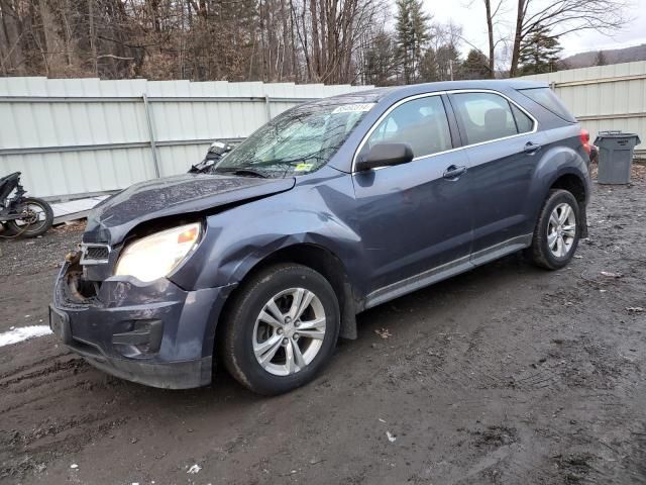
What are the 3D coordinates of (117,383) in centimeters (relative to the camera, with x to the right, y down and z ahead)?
(-135, 92, 328)

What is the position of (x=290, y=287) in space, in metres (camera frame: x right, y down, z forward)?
(-0.19, 0.26, 2.92)

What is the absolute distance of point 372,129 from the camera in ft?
11.5

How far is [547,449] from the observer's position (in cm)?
242

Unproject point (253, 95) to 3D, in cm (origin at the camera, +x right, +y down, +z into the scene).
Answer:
(-162, -344, 1170)

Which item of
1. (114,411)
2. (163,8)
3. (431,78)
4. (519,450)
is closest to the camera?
(519,450)

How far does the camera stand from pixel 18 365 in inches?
141

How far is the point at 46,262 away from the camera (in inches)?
261

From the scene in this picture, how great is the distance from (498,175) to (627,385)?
6.07 feet

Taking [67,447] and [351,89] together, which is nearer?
[67,447]

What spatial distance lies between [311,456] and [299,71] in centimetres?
2450

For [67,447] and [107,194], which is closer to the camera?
[67,447]

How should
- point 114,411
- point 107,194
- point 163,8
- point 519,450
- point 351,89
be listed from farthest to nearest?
1. point 163,8
2. point 351,89
3. point 107,194
4. point 114,411
5. point 519,450

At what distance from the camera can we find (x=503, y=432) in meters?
2.57

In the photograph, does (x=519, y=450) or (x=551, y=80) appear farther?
(x=551, y=80)

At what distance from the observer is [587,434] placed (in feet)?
8.23

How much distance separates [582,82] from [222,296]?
1420 centimetres

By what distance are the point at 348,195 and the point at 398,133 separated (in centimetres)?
76

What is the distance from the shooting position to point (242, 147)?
167 inches

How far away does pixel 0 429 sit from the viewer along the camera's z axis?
2807 millimetres

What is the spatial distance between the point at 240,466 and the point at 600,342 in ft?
8.55

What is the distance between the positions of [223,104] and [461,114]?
827 centimetres

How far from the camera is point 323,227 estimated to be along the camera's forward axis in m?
3.05
